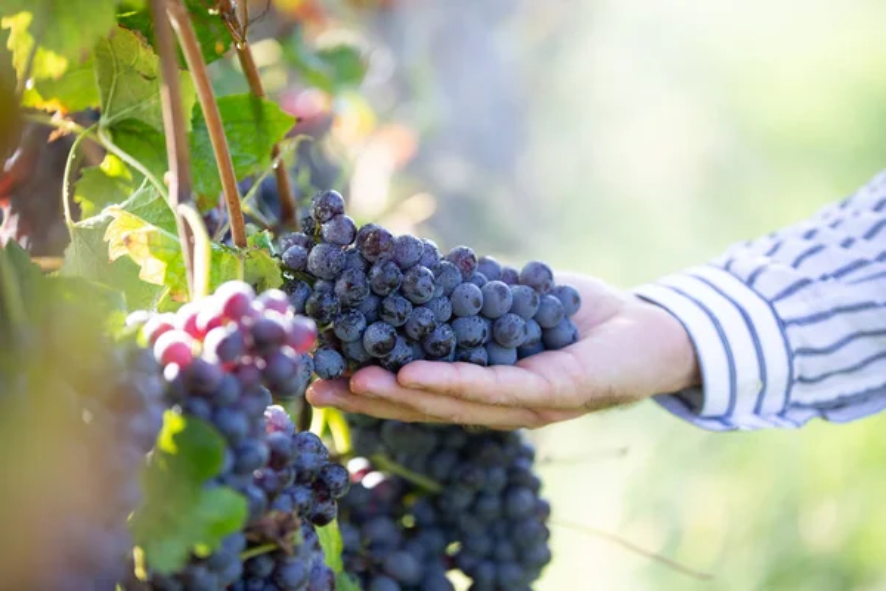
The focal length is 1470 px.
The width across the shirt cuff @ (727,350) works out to 8 centimeters.
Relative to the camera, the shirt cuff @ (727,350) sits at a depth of 83 centimeters.
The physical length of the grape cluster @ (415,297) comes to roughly 13 centimeters.
